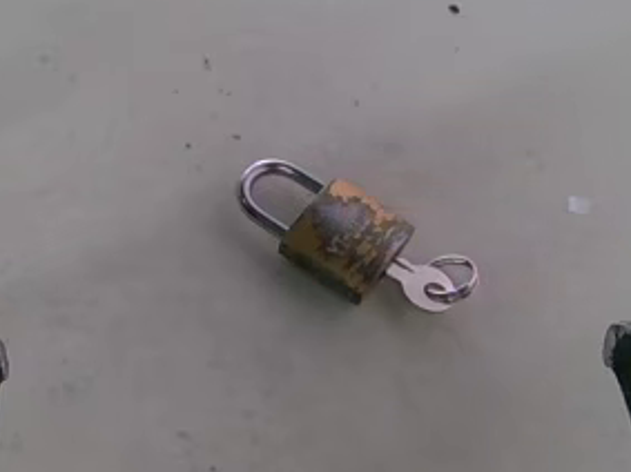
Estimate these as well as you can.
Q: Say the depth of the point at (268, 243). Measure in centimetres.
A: 21.8 cm
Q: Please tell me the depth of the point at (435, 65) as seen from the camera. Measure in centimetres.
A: 25.9 cm
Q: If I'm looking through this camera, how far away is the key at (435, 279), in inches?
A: 8.5 in
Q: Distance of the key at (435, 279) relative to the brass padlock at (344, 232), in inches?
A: 1.0 in
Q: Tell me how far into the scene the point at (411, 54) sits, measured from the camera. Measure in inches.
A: 10.2 in
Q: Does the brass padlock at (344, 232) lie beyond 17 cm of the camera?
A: Yep
